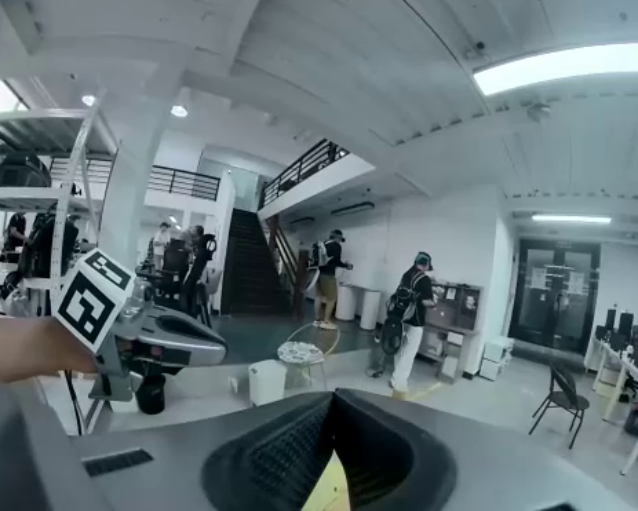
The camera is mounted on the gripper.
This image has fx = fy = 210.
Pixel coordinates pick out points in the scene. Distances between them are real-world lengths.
Prompt: What's the as-the-crow-flies distance from point [335, 135] to point [476, 329]?
Response: Around 9.6 feet, point to point.

Prompt: How far away from the viewer does point [350, 160] sit?
Response: Estimated at 10.1 feet.

Prompt: Which lies at a shorter distance from the camera: point [397, 307] or point [290, 322]?
Response: Going with point [397, 307].

Prompt: How far back from the lens is point [277, 382]?
Response: Roughly 4.8 feet from the viewpoint.

Prompt: Compute the norm of the vector from point [397, 307] to point [290, 322].
Response: Somewhere around 5.9 feet.

Prompt: How far is point [287, 109] located from point [350, 160]?
Response: Around 5.0 feet.

Prompt: Judge whether point [335, 135] lies more than 10 feet away from the camera. Return a boolean.
Response: false

